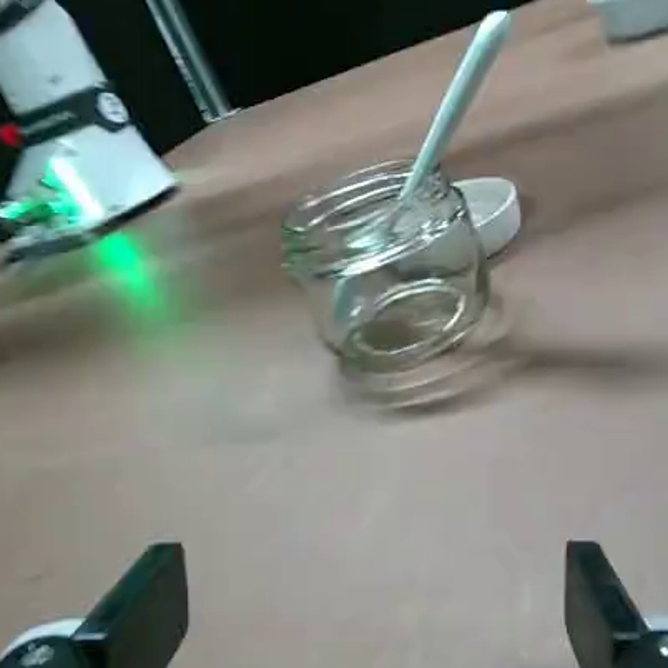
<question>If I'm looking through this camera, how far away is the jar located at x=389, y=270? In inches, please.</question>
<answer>Around 10.4 in.</answer>
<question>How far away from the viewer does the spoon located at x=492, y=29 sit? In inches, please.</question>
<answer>It's about 8.6 in away.</answer>
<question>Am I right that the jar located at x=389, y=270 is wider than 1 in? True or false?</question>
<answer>True.</answer>
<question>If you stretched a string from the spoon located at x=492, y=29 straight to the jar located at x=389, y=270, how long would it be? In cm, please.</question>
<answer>It's about 9.9 cm.</answer>
